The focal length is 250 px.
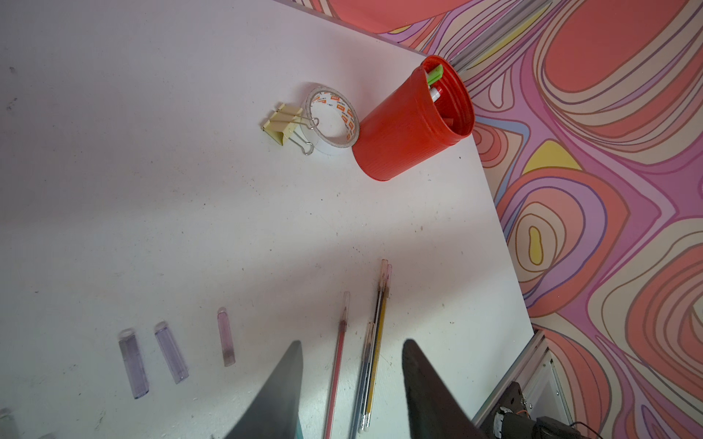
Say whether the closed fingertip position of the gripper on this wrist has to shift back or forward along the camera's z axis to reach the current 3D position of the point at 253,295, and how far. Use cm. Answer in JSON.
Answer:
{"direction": "forward", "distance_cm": 17.5}

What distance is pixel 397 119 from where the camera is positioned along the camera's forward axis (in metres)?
0.325

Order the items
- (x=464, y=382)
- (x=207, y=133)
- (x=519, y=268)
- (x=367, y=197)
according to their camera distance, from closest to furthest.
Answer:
(x=207, y=133) → (x=367, y=197) → (x=464, y=382) → (x=519, y=268)

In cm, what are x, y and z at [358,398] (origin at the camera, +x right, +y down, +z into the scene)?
(0.7, 21.8, 31.3)

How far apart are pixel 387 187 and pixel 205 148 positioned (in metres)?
0.274

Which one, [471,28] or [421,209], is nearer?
[421,209]

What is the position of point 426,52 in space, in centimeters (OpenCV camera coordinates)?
(19.5, -40.4, 64.8)

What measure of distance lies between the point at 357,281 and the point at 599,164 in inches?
22.82

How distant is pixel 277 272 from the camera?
29.2 centimetres

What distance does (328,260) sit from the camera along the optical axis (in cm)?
33.3

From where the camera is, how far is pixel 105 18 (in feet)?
0.822

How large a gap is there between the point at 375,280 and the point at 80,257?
0.316 m

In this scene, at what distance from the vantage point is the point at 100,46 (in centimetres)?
24.3

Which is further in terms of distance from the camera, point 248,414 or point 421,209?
point 421,209

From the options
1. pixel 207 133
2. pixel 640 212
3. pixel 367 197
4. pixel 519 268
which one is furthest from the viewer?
pixel 519 268

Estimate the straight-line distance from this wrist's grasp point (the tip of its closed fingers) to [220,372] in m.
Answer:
0.214

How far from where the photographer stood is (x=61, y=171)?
0.208 m

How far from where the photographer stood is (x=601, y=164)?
52.2 centimetres

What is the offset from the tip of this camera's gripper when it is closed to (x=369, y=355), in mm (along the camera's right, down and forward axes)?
(22, 125, 234)

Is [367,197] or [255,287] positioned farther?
[367,197]

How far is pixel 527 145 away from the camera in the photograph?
0.624 meters

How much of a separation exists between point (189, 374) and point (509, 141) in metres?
0.780

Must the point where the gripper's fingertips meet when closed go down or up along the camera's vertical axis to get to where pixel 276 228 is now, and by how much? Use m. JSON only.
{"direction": "up", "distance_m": 0.035}

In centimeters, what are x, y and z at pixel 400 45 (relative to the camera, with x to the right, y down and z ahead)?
(11.5, -38.7, 59.5)

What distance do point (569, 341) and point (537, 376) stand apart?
0.122m

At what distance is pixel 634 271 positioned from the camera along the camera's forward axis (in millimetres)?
503

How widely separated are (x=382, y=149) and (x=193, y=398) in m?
0.340
